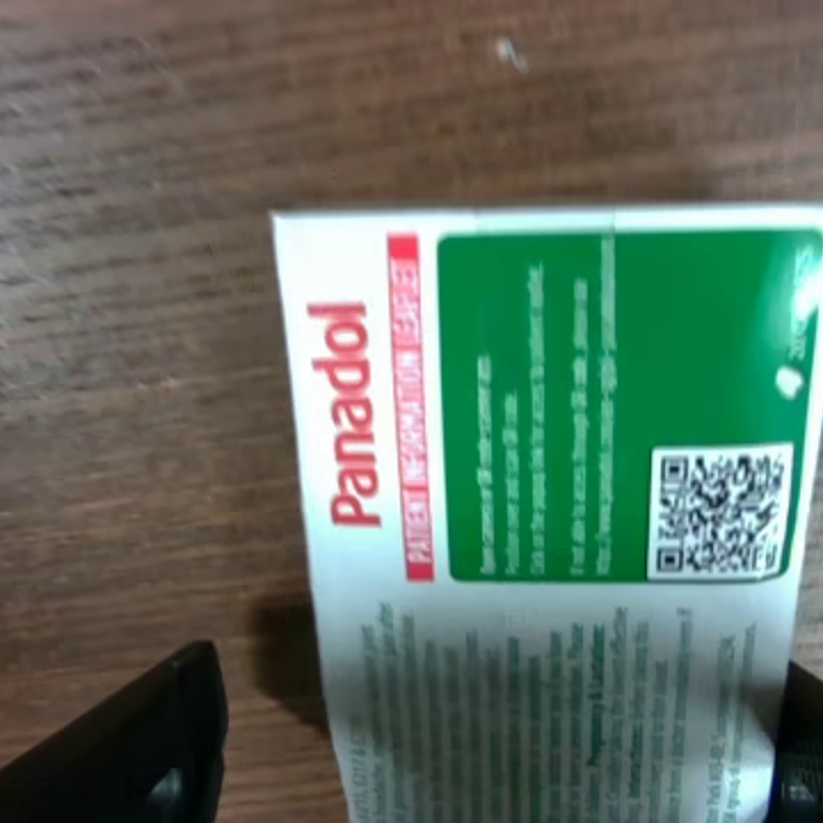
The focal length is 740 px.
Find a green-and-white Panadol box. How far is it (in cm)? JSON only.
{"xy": [561, 357], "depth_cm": 6.5}
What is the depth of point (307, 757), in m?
0.109
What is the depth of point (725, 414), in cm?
6.6
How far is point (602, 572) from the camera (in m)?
0.072
